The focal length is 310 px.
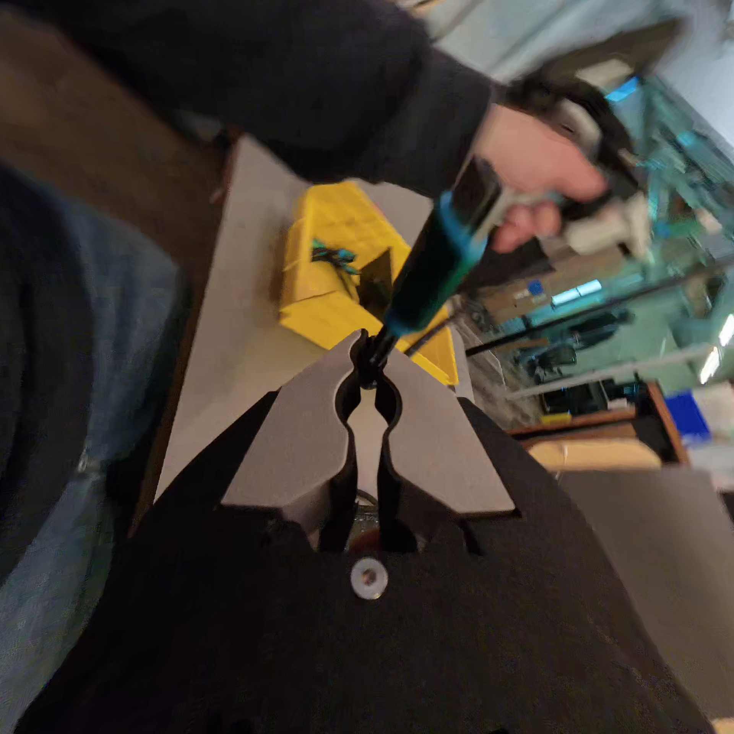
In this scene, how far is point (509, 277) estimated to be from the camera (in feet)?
3.948

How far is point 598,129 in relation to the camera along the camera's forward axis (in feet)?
0.782

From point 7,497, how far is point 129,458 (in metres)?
0.098

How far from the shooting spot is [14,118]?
80.7 centimetres

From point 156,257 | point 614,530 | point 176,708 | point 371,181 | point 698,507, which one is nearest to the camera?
point 176,708

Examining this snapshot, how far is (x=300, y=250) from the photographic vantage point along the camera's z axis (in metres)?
0.366

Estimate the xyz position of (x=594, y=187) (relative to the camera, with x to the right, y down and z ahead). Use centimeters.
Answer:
(18.0, -14.2, 24.3)

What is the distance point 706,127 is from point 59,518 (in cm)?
457.1

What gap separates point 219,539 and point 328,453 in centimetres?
2.8

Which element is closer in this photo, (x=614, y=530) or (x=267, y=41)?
(x=267, y=41)

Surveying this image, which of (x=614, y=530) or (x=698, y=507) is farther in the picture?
(x=698, y=507)

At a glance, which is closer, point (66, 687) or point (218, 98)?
point (66, 687)

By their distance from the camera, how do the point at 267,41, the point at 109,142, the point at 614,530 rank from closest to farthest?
the point at 267,41
the point at 614,530
the point at 109,142

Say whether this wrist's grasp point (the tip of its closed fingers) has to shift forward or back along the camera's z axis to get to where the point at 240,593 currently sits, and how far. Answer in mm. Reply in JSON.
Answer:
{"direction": "back", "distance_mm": 105}

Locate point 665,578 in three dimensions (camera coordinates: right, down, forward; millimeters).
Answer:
(411, 291, 424)

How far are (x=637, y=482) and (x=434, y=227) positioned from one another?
0.607 m

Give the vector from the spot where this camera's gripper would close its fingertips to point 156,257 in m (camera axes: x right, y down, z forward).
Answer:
(-0.200, -0.089, 0.139)

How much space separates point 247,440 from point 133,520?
225mm

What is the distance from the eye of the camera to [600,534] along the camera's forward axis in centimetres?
43.4

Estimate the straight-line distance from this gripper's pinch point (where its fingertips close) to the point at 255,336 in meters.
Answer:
0.221

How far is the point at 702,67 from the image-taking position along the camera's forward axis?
2813 millimetres

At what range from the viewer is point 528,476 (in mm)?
71

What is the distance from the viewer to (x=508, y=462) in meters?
0.074

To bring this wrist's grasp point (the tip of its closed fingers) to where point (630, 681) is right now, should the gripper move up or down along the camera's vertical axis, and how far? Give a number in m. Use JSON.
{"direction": "down", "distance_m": 0.056}

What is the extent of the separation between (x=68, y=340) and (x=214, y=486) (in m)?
0.211

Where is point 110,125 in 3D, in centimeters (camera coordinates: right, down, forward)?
(-83.9, -79.0, 100.8)

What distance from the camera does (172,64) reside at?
0.175 metres
